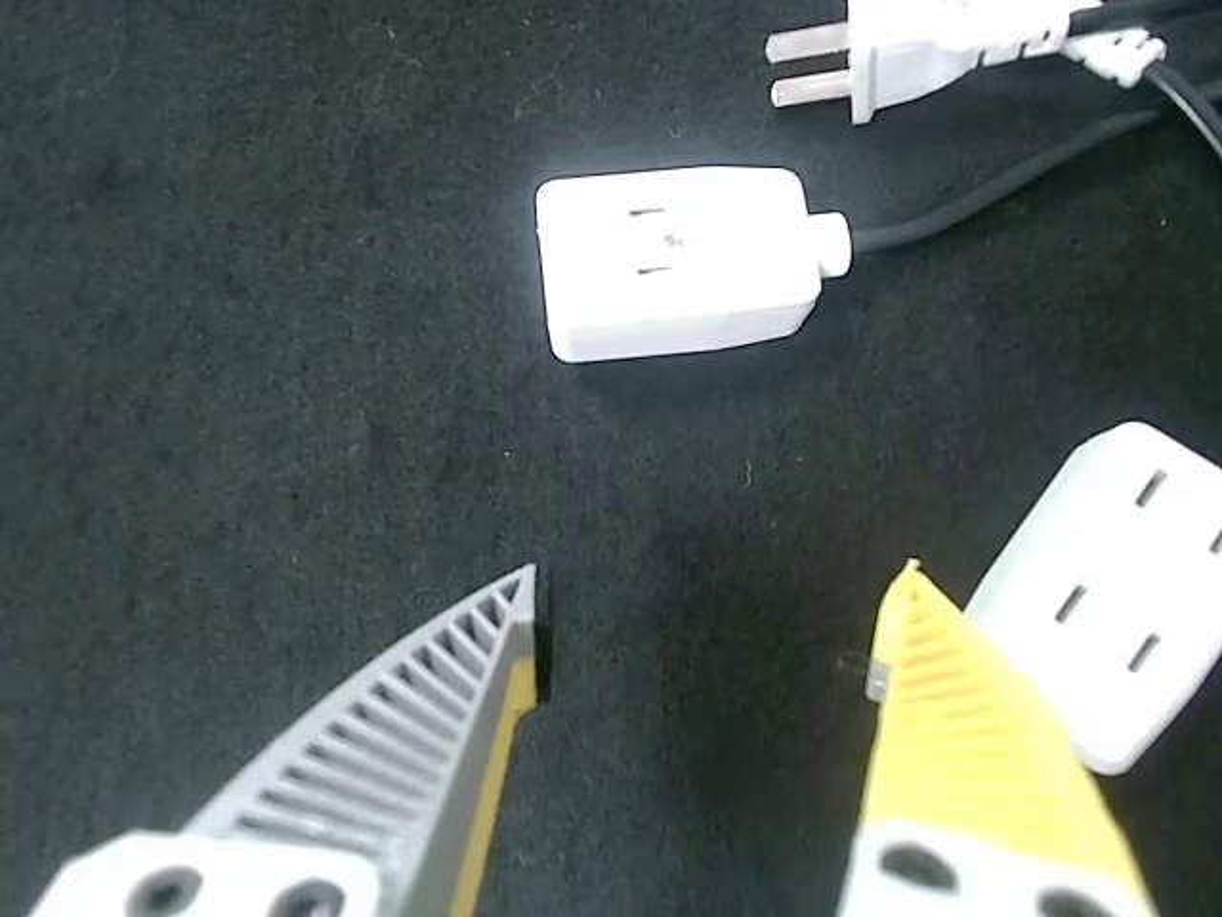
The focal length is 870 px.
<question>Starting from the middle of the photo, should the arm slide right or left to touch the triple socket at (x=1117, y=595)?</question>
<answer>Right.</answer>
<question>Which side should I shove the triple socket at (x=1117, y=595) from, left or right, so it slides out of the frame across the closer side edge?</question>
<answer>Left.</answer>
